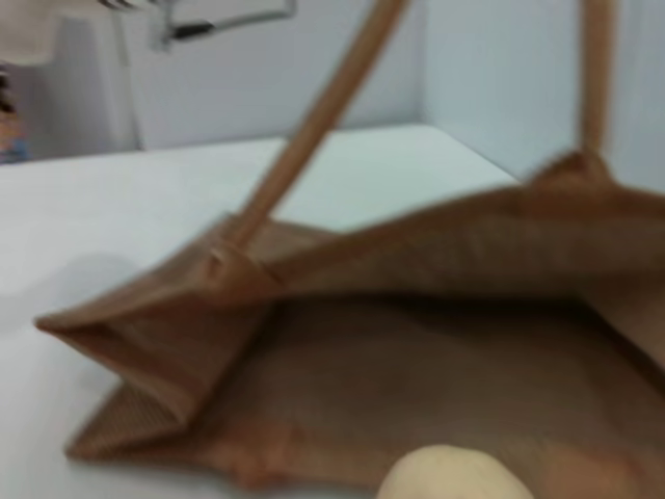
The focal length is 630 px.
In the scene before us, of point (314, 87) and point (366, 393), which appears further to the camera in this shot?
point (314, 87)

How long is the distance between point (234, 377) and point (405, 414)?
116 mm

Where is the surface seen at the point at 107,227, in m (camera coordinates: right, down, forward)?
(-0.240, -0.025, 0.654)

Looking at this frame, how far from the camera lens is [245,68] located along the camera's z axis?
90.4 cm

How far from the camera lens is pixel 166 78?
88.0cm

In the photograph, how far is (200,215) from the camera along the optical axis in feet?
2.236

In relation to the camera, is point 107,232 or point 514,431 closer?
point 514,431

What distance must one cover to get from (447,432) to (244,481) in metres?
0.119

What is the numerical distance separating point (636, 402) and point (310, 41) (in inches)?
27.19

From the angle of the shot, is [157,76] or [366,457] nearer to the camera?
[366,457]

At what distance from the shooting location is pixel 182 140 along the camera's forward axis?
3.010 ft

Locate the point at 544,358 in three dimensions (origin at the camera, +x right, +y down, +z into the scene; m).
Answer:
(0.141, 0.074, 0.435)

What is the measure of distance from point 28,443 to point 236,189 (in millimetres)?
425

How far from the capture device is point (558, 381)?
0.412 meters

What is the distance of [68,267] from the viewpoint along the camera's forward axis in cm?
57.6

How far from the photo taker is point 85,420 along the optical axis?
0.391 meters

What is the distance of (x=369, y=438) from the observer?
368 millimetres
